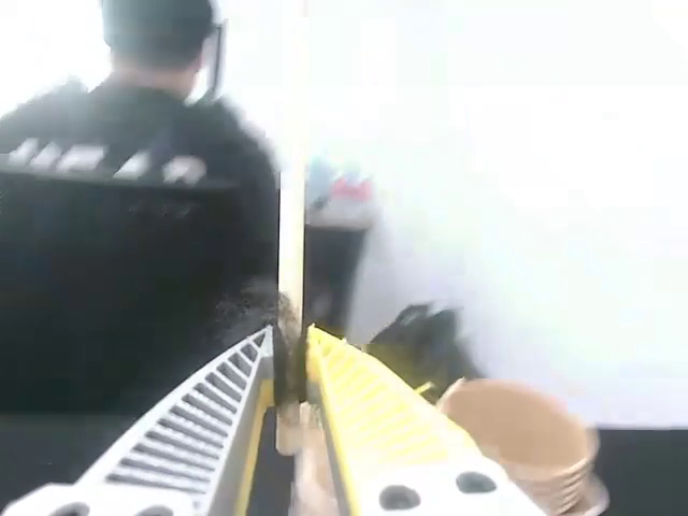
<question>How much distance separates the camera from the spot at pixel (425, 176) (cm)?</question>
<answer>133.6 centimetres</answer>
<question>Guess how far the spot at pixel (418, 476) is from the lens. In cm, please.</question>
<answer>7.6 centimetres</answer>
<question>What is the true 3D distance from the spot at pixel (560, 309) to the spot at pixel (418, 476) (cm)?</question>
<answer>96.8 centimetres</answer>
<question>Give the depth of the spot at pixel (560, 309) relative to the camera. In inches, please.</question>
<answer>37.1 inches</answer>
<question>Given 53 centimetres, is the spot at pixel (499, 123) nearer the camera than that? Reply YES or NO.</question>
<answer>NO</answer>
